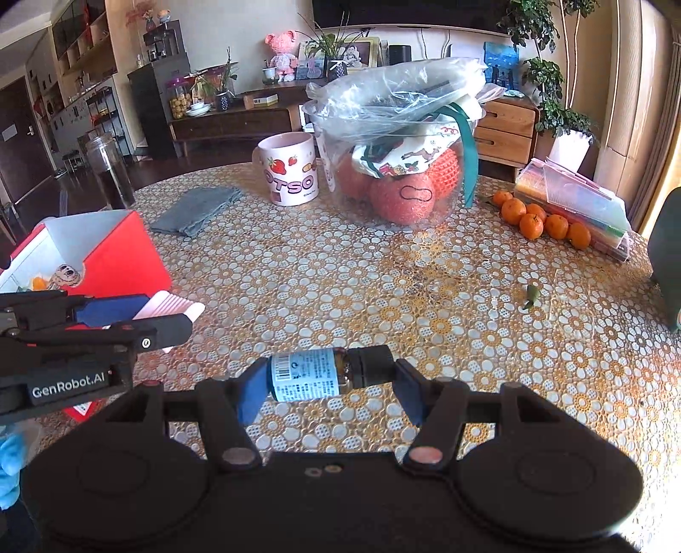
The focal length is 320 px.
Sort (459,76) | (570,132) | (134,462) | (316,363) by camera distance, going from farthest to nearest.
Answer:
(570,132)
(459,76)
(316,363)
(134,462)

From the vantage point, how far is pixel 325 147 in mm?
377

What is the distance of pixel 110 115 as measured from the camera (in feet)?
6.996

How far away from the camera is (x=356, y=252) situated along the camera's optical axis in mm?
361

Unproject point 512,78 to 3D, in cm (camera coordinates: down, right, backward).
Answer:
(-113.2, 95.0, -120.9)

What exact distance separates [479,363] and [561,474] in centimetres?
21.5

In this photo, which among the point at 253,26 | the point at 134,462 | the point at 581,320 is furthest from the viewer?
the point at 253,26

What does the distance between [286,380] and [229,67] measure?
236.4cm

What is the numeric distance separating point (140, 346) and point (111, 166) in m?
0.519

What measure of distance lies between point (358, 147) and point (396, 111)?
67 millimetres

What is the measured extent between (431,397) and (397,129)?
0.320 meters

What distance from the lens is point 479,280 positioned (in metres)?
0.312

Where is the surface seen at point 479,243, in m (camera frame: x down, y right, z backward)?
(-0.057, 0.176, -0.355)

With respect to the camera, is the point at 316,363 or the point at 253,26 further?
the point at 253,26

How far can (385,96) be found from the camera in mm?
317

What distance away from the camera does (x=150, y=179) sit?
6.712 ft

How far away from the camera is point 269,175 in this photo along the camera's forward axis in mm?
425

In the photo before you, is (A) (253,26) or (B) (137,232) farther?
(A) (253,26)

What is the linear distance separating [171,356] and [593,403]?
0.391 m

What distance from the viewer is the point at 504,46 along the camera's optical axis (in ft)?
3.659

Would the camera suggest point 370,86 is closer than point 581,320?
No

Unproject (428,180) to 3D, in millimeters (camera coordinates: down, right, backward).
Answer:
(-130, 111, -347)

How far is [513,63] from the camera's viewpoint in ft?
3.773
